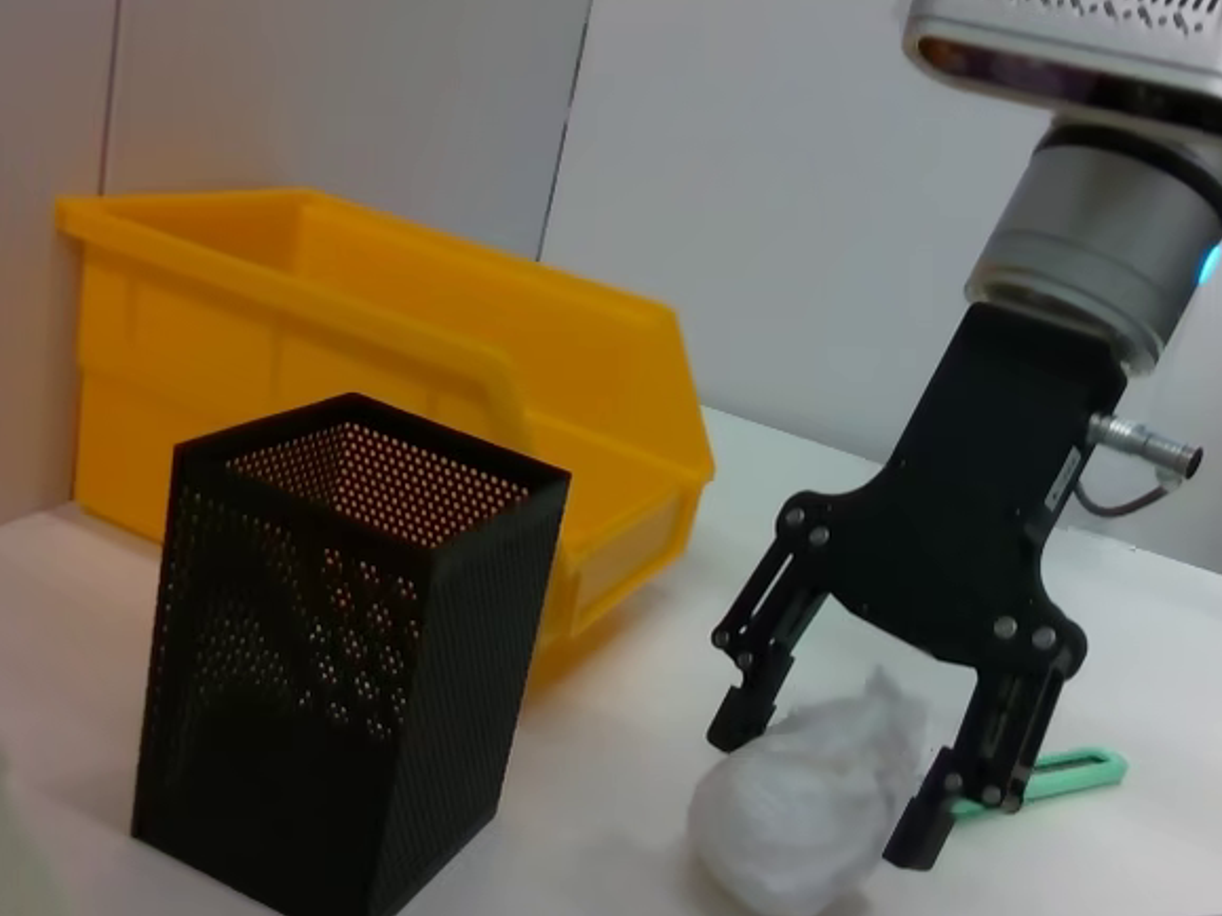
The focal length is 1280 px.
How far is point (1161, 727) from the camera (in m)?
0.539
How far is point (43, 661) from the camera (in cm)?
40.0
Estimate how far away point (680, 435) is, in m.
0.522
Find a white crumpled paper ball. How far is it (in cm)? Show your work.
Pixel: (811, 817)
Edge pixels: (713, 877), (926, 728)
Size in the image = √((926 − 713)² + (877 − 728)²) = 260 px
Physical size ≈ 7.3 cm
Depth = focal length × physical size ÷ size in the image = 1280 × 7.3 ÷ 260 = 35.9 cm
